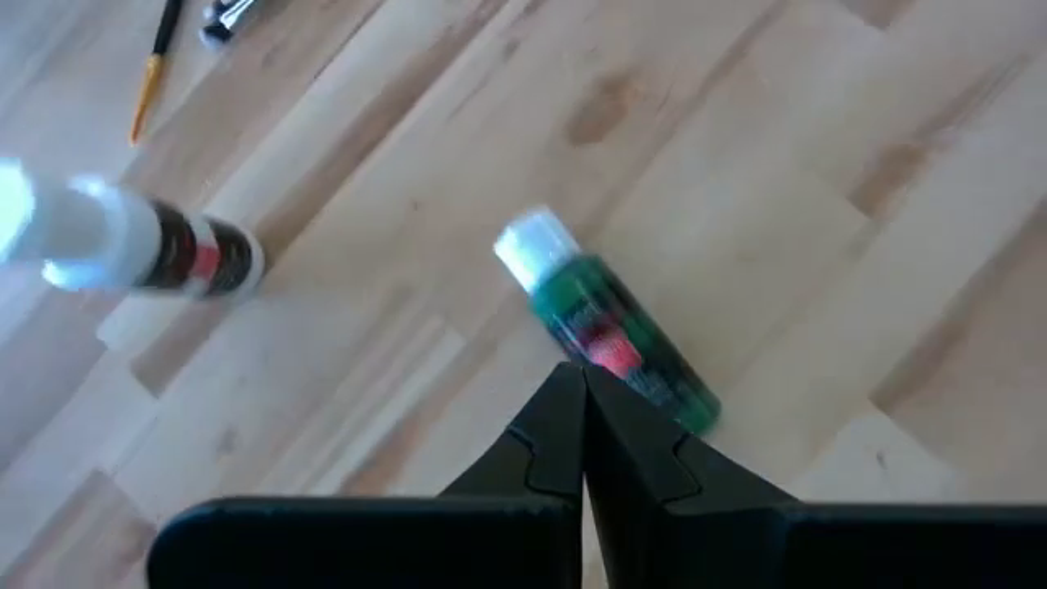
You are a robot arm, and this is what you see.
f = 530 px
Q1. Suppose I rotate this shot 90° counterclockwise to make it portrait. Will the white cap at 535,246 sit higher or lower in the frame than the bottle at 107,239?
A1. Higher.

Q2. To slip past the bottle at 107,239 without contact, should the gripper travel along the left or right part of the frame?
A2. Right.

